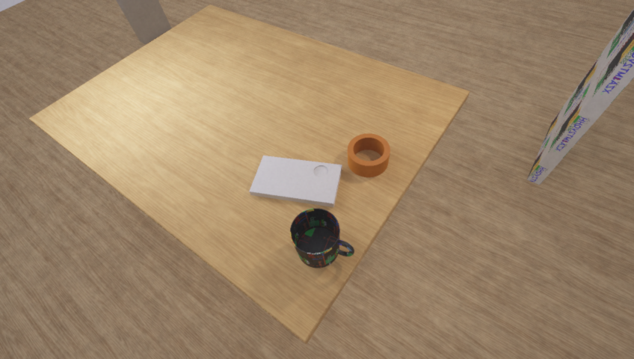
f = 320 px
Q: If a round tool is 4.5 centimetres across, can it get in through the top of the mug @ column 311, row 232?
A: Yes
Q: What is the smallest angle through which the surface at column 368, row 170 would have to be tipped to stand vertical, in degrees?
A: 0 deg
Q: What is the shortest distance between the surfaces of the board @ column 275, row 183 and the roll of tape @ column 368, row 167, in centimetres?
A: 1.8 centimetres
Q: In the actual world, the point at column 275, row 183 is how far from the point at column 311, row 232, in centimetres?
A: 15.9 centimetres
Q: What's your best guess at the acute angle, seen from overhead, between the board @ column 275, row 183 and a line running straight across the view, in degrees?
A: 12 deg
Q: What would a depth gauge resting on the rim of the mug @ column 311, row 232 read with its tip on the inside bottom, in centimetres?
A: 8.0 centimetres
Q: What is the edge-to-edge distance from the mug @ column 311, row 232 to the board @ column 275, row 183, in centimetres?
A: 5.9 centimetres
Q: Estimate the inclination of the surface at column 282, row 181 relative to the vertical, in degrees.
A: 90 deg
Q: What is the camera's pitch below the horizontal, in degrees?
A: 55 deg
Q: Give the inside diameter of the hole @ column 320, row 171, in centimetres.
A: 3.7 centimetres
